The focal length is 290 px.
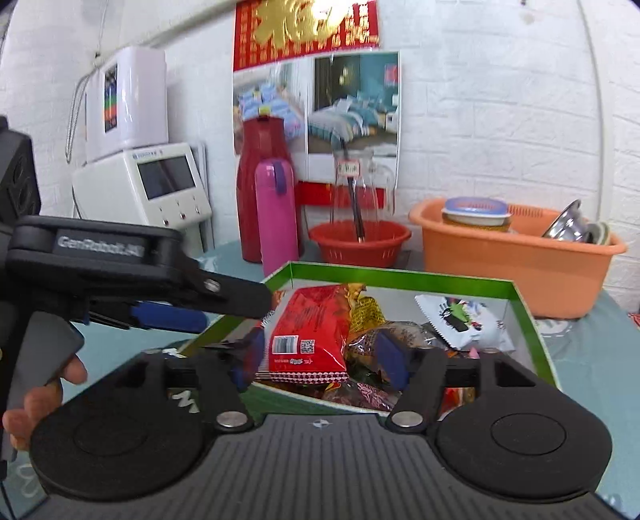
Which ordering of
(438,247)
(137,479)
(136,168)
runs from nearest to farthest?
(137,479), (438,247), (136,168)

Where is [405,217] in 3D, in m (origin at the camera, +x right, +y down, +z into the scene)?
(0.169, -0.084, 0.580)

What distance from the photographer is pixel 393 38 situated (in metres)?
0.462

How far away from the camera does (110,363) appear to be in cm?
27.7

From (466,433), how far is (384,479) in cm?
2.0

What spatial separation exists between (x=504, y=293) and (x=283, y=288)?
261 millimetres

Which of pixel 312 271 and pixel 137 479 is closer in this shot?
pixel 137 479

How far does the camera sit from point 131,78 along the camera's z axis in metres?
0.513

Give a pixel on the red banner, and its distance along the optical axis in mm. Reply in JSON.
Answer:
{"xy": [305, 29], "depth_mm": 509}

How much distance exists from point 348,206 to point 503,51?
1.508ft

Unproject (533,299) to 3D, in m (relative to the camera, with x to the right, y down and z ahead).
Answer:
(0.267, 0.051, 0.305)

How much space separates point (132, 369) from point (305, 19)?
2.322 ft

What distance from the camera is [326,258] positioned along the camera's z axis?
52.7 centimetres

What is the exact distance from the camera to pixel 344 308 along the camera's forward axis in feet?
0.769

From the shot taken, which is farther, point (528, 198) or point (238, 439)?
point (528, 198)

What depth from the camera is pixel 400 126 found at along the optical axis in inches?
19.88

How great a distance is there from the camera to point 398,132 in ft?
1.673

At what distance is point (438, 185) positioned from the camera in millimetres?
538
